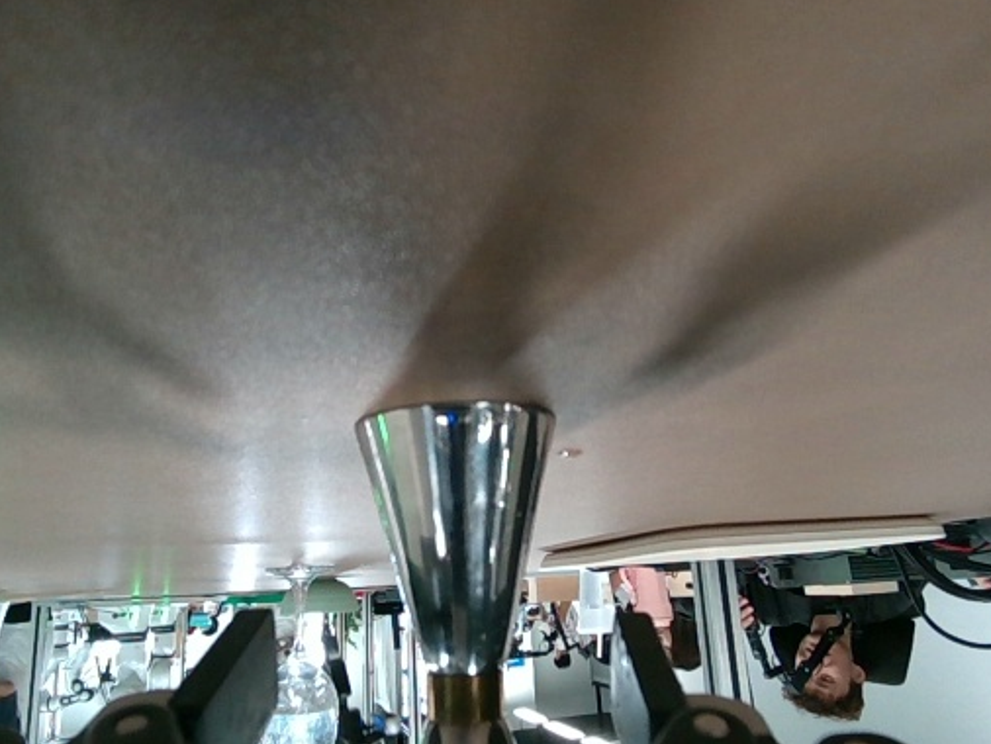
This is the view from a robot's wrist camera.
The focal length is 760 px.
Aligning the claw with the shiny metal vessel seen at [453, 511] in the tool frame takes 0.4 cm right and 4.1 cm up.
From where the picture was taken, the shiny metal vessel seen at [453, 511] is about 13.9 cm away.
